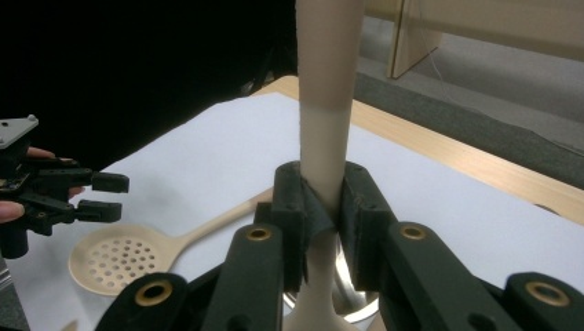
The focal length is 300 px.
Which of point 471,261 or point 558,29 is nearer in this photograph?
point 471,261

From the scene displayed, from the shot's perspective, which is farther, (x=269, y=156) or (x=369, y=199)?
(x=269, y=156)

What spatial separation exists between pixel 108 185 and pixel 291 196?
351 millimetres

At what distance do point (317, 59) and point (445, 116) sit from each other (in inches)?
62.91

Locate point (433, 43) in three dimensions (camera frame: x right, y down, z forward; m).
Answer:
(0.876, -0.754, 1.842)

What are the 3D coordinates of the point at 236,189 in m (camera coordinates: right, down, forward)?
(-0.081, 0.035, 0.437)

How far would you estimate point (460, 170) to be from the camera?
1.427 ft

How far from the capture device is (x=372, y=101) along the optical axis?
161.5 cm

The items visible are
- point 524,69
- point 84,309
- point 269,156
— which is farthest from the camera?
point 524,69

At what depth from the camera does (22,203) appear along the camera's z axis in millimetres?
285

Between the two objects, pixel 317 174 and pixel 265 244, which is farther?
pixel 317 174

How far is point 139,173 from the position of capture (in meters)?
0.477

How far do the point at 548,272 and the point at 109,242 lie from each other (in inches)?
19.18

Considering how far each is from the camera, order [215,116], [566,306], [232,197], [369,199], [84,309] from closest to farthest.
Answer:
[566,306], [369,199], [84,309], [232,197], [215,116]

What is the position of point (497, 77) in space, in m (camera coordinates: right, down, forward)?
(1.137, -0.481, 1.637)

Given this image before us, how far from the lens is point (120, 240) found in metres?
0.353

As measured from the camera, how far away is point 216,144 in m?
0.514

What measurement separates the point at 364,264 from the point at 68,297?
40.2cm

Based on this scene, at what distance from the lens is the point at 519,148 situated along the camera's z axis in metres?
1.281

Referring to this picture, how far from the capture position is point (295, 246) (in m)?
0.076

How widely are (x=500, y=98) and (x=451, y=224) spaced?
149.8 centimetres

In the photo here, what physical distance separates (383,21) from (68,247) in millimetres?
2382

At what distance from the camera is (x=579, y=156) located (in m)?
1.214
